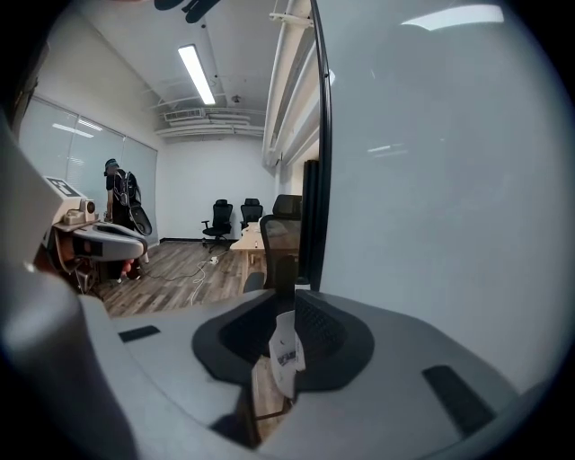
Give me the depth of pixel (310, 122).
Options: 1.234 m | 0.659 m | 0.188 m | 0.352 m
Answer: 1.234 m
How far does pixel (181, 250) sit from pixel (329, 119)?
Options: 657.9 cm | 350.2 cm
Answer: 350.2 cm
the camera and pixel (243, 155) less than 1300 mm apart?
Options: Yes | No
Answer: No
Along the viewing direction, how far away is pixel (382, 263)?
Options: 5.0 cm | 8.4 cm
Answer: 8.4 cm
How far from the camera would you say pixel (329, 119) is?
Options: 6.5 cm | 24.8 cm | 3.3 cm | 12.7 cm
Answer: 12.7 cm
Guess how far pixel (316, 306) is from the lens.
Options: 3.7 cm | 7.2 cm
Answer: 7.2 cm
